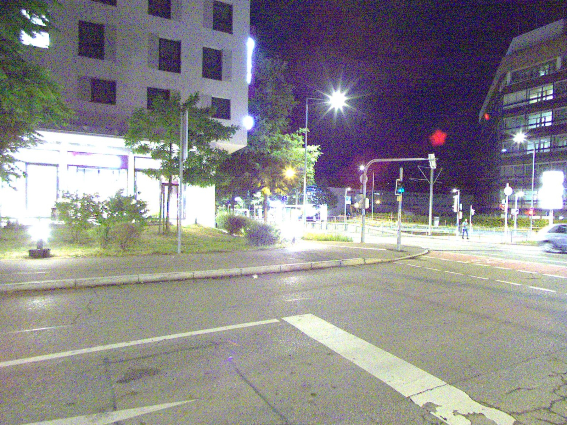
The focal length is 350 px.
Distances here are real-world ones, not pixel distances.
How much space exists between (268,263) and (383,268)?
10.1ft

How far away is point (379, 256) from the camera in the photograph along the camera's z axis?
11315mm

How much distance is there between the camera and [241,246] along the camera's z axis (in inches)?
429

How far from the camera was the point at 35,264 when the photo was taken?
7051 mm

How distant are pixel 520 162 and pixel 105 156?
59994 millimetres

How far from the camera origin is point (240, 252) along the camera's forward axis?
32.7 ft

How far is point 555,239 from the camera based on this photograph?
16.7 metres

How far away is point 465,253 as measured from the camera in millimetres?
13735

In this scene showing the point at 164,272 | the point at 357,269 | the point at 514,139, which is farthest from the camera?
the point at 514,139

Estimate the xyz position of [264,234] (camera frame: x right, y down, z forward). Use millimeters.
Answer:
(-681, 764, 12367)

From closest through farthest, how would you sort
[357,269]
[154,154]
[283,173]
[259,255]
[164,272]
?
1. [164,272]
2. [357,269]
3. [259,255]
4. [154,154]
5. [283,173]

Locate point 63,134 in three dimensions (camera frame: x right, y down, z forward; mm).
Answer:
(-10474, -3578, 16745)

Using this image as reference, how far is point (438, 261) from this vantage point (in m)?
11.0

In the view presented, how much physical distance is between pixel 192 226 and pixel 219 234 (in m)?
1.54

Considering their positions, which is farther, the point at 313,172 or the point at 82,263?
the point at 313,172

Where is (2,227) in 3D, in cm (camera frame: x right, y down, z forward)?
(-1040, 54, 1301)

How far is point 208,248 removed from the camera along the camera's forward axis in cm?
1027

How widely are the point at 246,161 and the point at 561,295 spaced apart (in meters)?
31.5

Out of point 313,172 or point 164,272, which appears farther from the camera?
point 313,172

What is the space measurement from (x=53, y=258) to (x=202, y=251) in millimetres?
3479

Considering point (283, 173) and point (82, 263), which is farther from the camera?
point (283, 173)

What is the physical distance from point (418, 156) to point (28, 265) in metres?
23.0

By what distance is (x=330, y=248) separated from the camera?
11650 millimetres
